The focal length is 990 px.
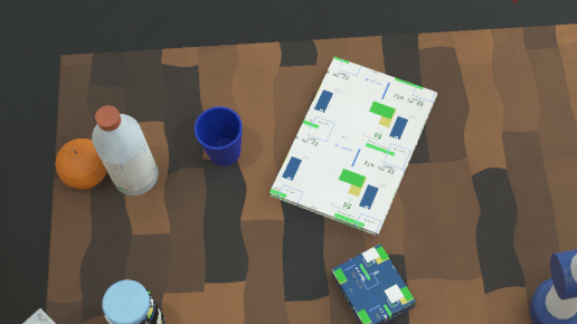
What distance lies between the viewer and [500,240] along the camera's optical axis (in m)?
1.34

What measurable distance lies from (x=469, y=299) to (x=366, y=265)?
146 mm

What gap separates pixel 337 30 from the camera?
2421 millimetres

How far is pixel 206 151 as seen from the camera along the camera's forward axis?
1.37m

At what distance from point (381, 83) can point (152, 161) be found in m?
0.35

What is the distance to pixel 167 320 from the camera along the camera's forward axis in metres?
1.32

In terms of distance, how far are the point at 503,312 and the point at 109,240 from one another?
54.6 cm

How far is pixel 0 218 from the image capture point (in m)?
2.26

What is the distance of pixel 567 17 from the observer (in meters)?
2.40

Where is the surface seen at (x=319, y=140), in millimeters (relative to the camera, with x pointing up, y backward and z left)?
(31, -1405, -44)

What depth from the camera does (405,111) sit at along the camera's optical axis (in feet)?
4.65

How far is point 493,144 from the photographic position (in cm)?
139.9

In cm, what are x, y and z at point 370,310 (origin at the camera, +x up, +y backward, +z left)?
(-19.3, -127.8, -10.7)

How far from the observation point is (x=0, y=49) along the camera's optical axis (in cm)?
244.9

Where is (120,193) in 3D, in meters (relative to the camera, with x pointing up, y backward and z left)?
(-0.045, -1.399, 0.236)
